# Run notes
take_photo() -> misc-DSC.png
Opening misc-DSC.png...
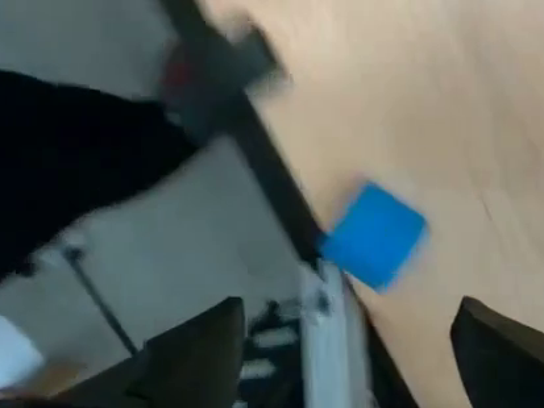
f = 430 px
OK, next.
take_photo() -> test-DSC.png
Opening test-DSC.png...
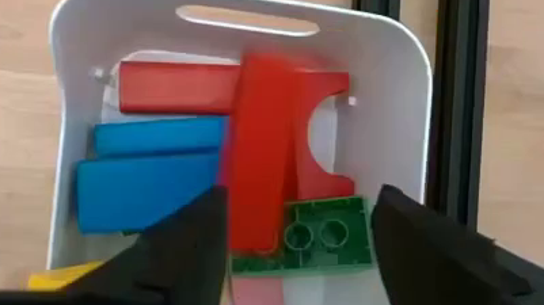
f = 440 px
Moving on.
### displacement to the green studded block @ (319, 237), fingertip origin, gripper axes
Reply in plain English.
The end effector reaches the green studded block @ (319, 237) with its fingertips after moving 1.4 cm to the right, 6.0 cm down and 7.0 cm forward.

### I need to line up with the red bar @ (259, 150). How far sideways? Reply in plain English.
The side offset from the fingertips to the red bar @ (259, 150) works out to 1.2 cm to the left.

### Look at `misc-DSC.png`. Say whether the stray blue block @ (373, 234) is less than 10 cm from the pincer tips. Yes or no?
Yes

